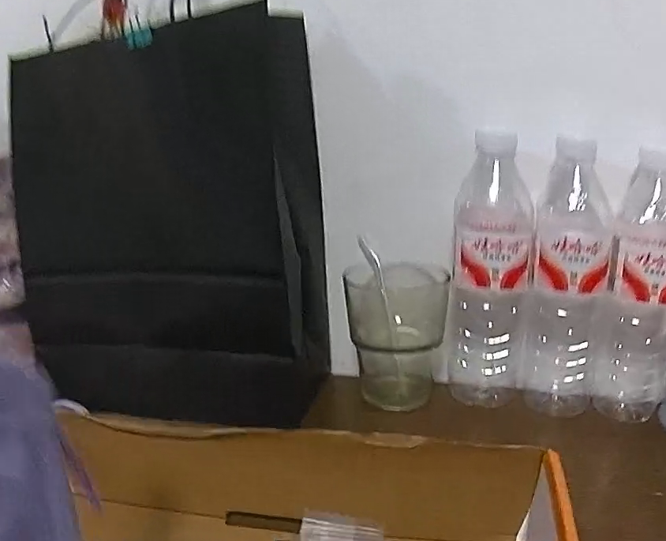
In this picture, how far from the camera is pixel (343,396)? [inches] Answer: About 19.6 inches.
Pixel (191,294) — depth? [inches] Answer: About 17.2 inches.
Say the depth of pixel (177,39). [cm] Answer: About 39.7 centimeters.
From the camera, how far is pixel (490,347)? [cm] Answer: About 45.6 centimeters.
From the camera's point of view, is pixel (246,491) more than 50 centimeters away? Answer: No.
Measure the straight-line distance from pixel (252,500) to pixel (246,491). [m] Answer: About 0.007 meters.
